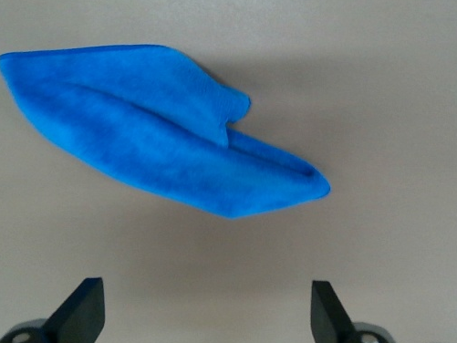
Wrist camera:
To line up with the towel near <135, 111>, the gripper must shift left.
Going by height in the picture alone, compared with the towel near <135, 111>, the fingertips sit lower.
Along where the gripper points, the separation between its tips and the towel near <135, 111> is 19.5 cm.
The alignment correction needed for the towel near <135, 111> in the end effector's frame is 8.4 cm to the left and 8.5 cm up.
